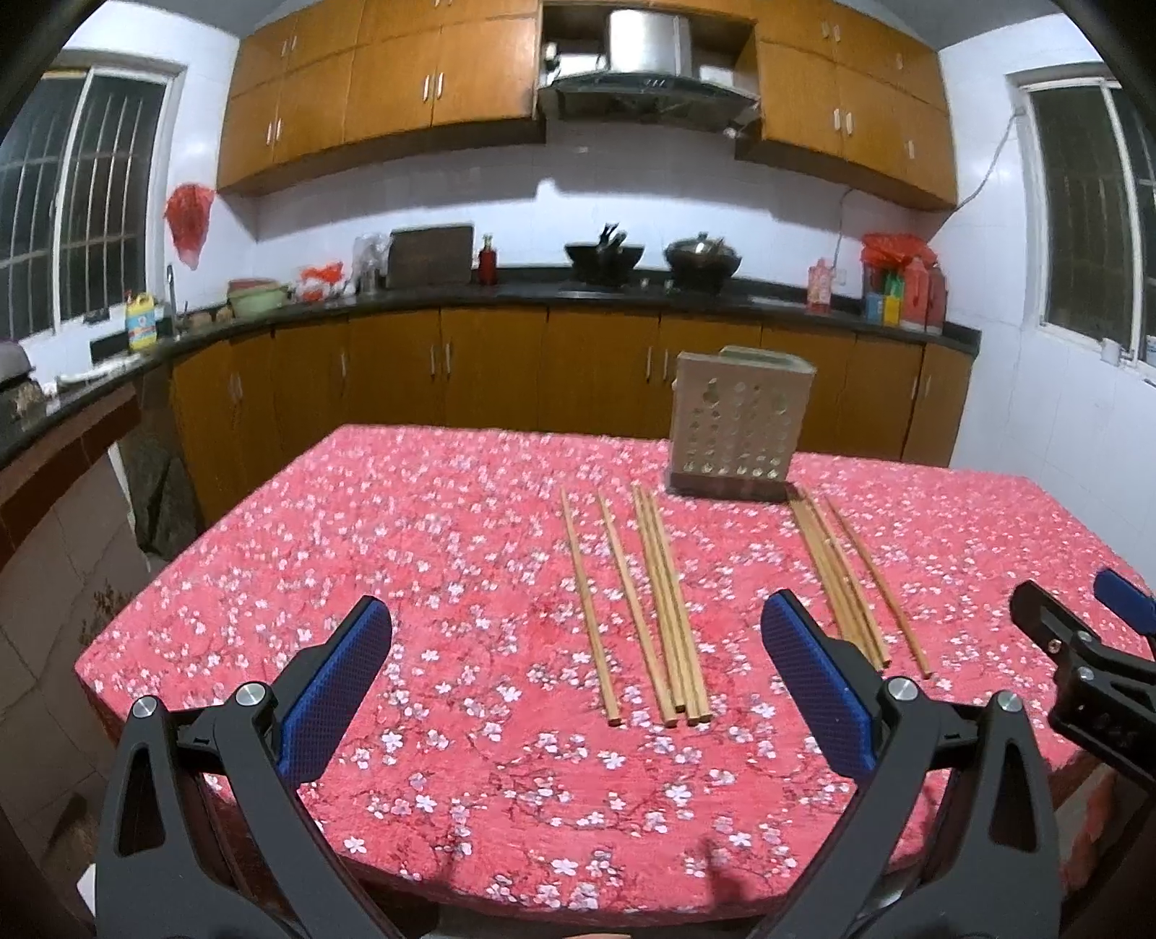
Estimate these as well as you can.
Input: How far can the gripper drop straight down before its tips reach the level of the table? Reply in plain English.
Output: The tool tip's height over the table is 12.7cm.
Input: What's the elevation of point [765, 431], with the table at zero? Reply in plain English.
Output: Point [765, 431] is 7.6cm above the table.
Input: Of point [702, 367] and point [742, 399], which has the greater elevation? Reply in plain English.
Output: The one that's higher is point [702, 367].
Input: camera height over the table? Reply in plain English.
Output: The lens's height over the table is 21.4cm.
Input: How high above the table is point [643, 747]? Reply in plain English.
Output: Measured up from the table, point [643, 747] is at 0.0cm.
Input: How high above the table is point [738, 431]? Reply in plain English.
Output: Relative to the table, the height of point [738, 431] is 7.4cm.
